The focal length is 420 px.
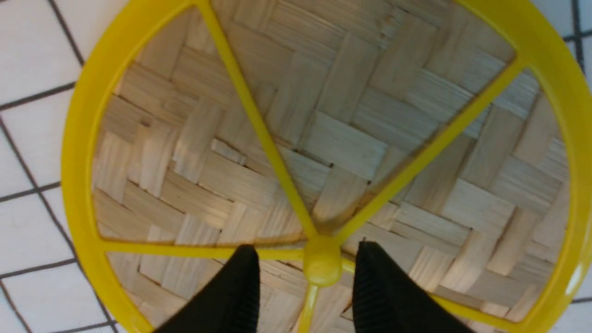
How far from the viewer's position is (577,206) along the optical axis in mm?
160

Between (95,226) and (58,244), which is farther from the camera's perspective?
(58,244)

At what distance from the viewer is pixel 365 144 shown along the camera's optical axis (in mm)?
147

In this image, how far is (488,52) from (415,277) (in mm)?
86

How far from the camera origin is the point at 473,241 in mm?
160

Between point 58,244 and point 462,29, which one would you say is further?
point 58,244

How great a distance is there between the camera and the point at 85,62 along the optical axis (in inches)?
6.71

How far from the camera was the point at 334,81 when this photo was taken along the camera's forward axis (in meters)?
0.144

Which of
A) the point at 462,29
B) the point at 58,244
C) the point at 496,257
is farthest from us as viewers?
the point at 58,244

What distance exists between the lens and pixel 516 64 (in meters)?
0.143

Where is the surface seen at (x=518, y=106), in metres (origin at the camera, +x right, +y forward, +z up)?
(0.077, 0.146, 0.023)

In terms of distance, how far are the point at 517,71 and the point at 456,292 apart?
86mm

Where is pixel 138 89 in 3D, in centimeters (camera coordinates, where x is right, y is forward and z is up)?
(-5.9, 15.4, 3.0)

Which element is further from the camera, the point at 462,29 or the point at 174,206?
the point at 174,206

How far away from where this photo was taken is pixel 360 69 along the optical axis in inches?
5.61

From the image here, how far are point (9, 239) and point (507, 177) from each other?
0.223m

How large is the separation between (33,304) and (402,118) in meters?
0.204

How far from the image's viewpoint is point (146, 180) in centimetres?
16.3

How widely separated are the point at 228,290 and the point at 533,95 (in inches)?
4.85

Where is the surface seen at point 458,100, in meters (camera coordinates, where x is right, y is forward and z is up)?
(0.055, 0.145, 0.025)

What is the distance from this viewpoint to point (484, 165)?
0.151 m

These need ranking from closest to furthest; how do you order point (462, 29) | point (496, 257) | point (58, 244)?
point (462, 29) < point (496, 257) < point (58, 244)

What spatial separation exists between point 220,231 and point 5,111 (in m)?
0.108
